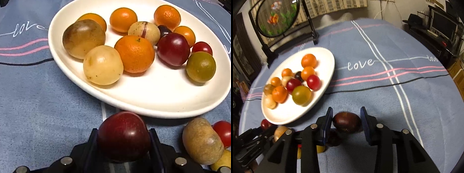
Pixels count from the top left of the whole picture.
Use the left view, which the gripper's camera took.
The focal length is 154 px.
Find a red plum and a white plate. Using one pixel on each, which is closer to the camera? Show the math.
Red plum: pixel (123, 134), depth ~ 9.4 cm
White plate: pixel (210, 94), depth ~ 15.8 cm
Depths: 9.4 < 15.8
Answer: red plum
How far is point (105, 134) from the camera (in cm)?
9.8
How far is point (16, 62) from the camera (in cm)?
15.7
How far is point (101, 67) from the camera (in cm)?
13.0
